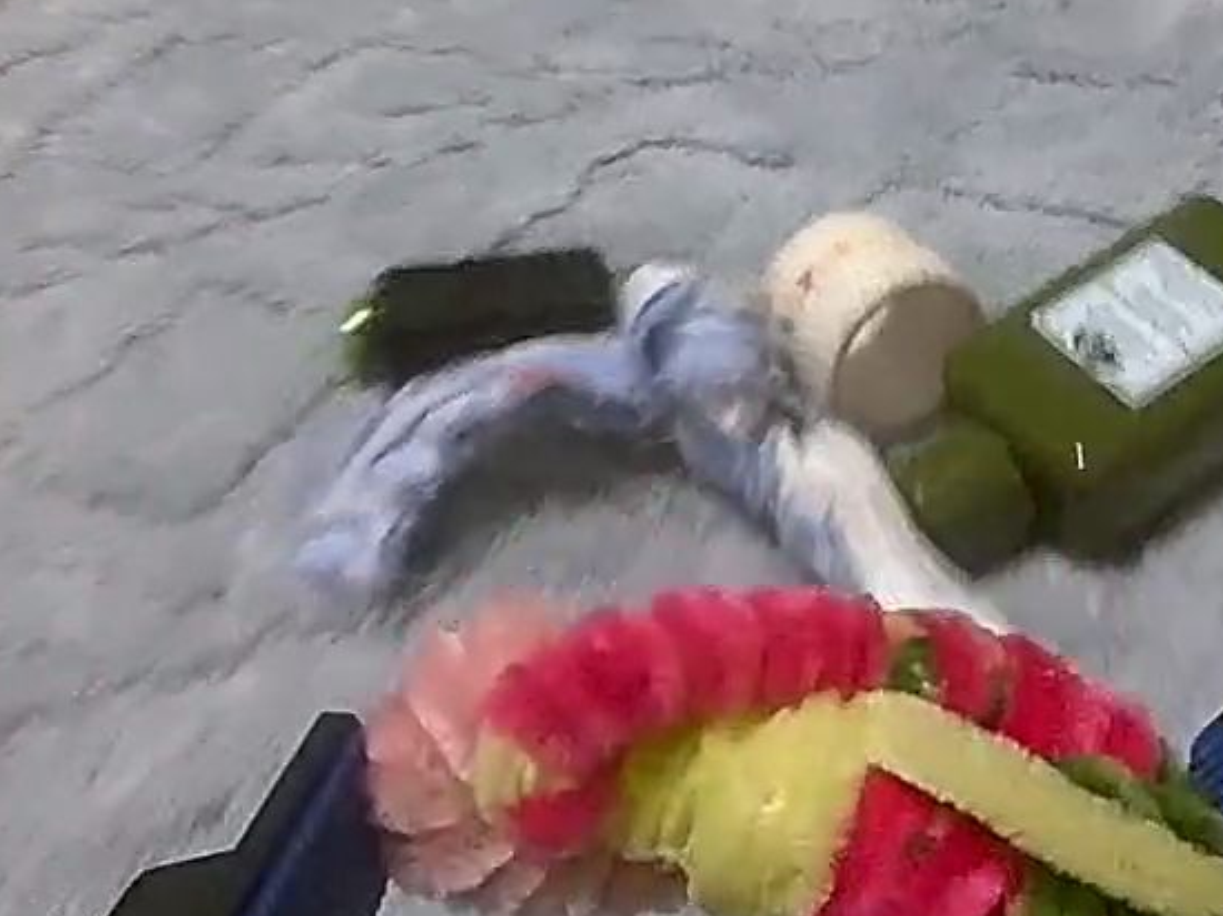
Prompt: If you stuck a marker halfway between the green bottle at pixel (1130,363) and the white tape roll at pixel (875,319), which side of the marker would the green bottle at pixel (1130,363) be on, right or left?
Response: Right

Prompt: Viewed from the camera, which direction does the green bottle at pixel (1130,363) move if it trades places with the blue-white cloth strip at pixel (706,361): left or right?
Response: Left

